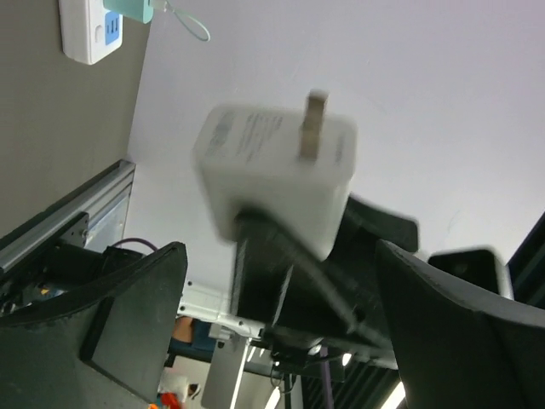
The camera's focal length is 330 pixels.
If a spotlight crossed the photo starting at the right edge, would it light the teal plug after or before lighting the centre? After.
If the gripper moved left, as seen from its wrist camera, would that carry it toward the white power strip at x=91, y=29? Yes.
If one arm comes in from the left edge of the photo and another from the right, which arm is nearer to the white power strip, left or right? Left.
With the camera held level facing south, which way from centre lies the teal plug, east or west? East.
